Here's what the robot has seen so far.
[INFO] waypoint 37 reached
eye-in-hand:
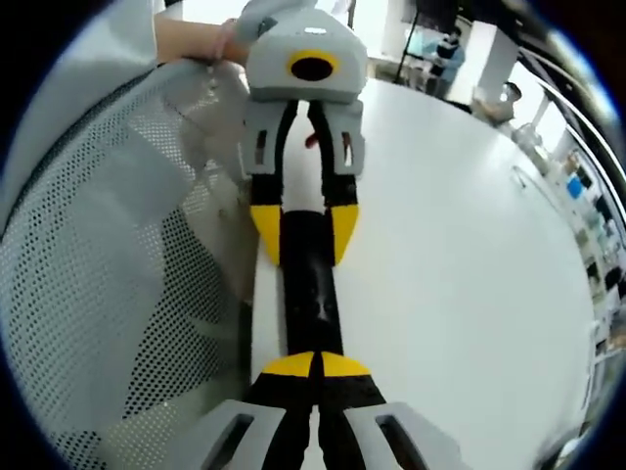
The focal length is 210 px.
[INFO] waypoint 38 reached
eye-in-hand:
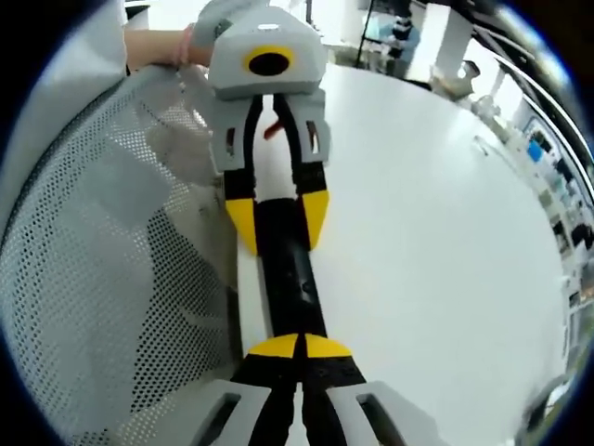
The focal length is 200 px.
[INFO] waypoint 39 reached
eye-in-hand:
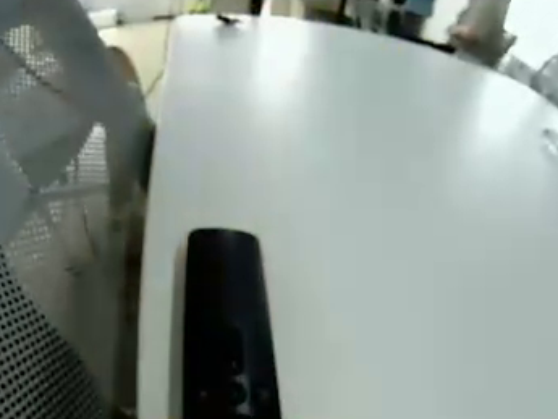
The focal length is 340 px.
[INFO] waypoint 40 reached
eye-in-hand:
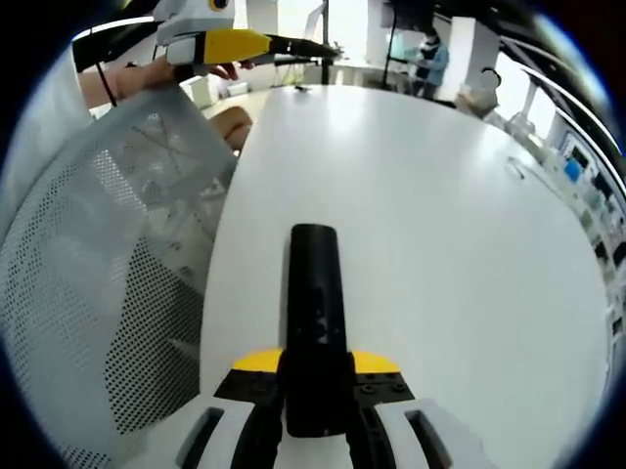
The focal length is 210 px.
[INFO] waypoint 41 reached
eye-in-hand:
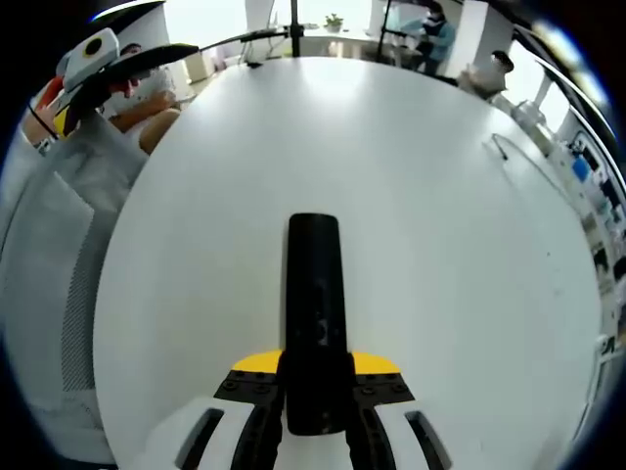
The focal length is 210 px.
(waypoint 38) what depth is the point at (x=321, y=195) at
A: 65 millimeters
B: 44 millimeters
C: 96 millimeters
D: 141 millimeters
D
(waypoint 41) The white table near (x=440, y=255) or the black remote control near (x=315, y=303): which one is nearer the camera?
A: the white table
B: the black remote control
B
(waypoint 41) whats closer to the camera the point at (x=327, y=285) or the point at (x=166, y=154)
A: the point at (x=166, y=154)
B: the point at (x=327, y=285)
B
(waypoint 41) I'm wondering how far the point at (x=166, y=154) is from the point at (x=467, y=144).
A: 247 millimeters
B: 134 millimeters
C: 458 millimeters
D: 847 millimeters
C
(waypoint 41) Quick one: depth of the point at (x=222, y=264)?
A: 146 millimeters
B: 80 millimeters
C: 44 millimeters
A
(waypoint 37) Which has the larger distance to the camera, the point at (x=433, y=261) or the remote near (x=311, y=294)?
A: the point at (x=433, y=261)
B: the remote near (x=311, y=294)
A
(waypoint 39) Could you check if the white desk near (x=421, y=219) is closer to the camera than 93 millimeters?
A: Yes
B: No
B
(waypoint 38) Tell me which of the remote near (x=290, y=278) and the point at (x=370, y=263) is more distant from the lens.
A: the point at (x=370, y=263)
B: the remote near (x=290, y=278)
A
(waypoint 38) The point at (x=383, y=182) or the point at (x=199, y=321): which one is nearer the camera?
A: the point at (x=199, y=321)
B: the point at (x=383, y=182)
A
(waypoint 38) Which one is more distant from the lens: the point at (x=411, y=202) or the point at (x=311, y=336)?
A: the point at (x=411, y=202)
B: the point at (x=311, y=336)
A
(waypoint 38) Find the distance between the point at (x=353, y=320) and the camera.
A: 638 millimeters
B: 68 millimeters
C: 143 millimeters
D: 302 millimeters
C
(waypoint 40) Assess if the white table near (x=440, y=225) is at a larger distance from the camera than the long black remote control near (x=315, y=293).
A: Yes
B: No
A
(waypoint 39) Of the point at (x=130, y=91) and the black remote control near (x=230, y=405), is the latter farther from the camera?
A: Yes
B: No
B
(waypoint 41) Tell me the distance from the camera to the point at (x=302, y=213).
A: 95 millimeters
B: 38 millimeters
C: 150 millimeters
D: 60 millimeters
C
